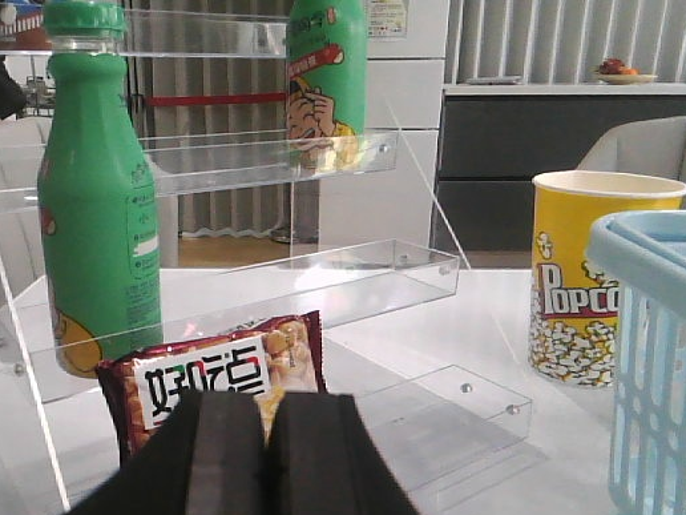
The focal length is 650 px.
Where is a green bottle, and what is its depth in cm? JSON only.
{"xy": [96, 178], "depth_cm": 35.2}
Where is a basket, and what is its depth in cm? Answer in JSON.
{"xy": [642, 246], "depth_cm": 33.0}
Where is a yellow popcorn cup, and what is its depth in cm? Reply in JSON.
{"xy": [574, 296], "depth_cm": 56.0}
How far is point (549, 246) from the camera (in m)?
0.57
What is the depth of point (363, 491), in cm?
8.7
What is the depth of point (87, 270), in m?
0.36
